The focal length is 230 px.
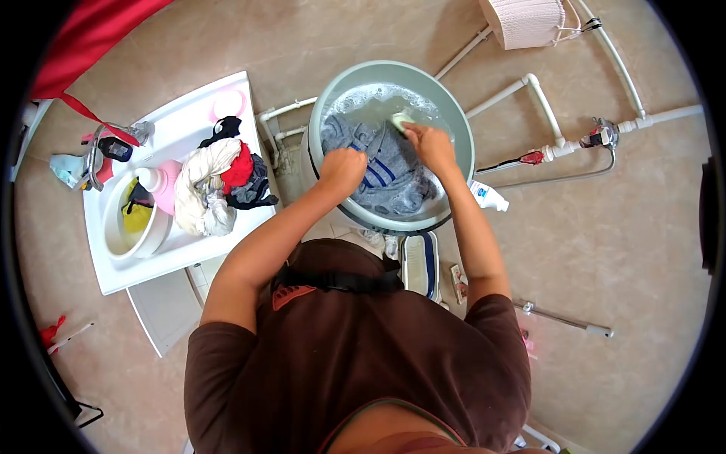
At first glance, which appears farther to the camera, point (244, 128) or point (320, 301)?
point (244, 128)

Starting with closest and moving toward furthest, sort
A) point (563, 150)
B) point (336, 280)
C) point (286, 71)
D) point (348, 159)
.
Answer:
point (336, 280)
point (348, 159)
point (563, 150)
point (286, 71)

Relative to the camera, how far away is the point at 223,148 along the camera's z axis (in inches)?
18.78

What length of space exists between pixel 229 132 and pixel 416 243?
1.325 meters

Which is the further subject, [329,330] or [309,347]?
[329,330]

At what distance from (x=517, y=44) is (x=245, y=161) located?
0.774 meters

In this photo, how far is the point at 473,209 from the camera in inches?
14.89

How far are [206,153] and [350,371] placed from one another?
1.757 ft

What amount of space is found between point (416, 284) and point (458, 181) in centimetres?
132.1

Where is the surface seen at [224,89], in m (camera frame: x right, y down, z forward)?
(-0.406, -0.363, 0.513)

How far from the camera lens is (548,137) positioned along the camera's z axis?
54.4 cm

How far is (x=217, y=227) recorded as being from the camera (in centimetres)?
47.8

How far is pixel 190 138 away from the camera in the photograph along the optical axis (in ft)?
1.775

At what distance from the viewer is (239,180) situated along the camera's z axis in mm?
531

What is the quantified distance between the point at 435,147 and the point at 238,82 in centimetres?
57.4

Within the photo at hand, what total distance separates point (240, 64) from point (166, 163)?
1.187 ft

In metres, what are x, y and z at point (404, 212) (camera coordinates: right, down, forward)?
(0.099, -0.005, 0.556)

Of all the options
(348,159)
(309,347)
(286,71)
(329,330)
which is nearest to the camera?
(309,347)

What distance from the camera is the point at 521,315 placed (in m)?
0.816

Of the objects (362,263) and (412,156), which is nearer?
(362,263)

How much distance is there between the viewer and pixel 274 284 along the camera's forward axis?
0.399 metres

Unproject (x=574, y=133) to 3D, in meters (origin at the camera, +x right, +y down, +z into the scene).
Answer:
(0.633, -0.242, 0.446)

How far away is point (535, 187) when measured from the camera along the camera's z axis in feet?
2.159
